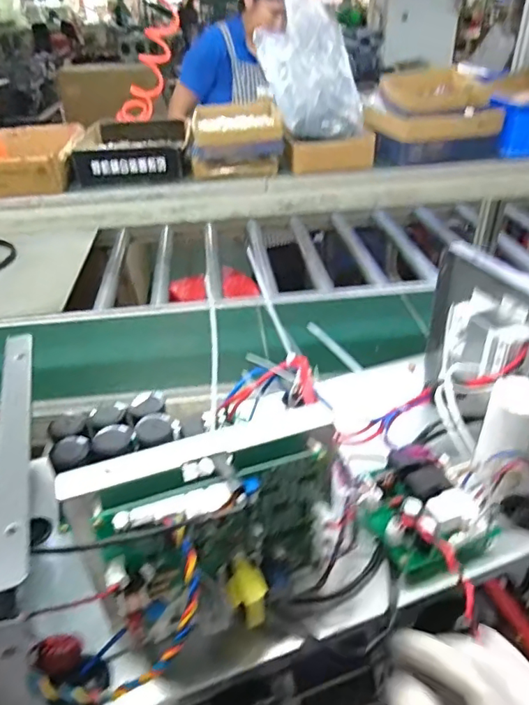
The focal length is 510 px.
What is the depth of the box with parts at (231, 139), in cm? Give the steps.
Edges: (189, 134), (284, 134)
True size ≈ 15.9 cm
Size in pixels = 284 − 189 = 95 px
Distance = focal length × true size / size in pixels = 510 × 15.9 / 95 = 85.4 cm
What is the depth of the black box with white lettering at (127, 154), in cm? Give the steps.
Edges: (69, 157), (185, 149)
True size ≈ 19.5 cm
Size in pixels = √((185 − 69)² + (157 − 149)²) = 116 px
Distance = focal length × true size / size in pixels = 510 × 19.5 / 116 = 85.7 cm
